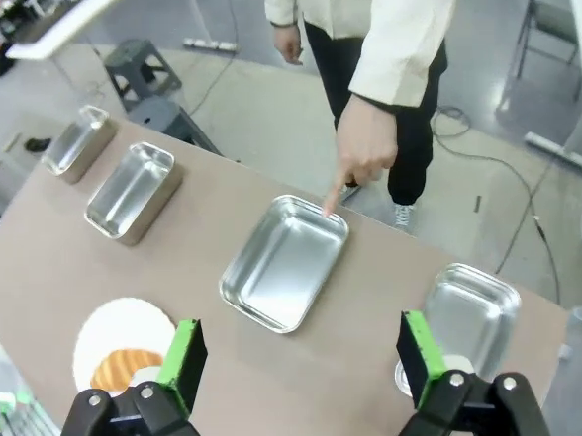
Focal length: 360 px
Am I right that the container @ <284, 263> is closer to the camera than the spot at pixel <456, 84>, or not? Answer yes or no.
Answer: yes
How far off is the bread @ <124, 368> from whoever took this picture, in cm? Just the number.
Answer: 46.3
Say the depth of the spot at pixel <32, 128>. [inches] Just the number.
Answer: 94.4
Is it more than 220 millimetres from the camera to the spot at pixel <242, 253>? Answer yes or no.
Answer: yes
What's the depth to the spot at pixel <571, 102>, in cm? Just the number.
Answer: 160.7
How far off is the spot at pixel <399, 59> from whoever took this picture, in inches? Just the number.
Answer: 15.9
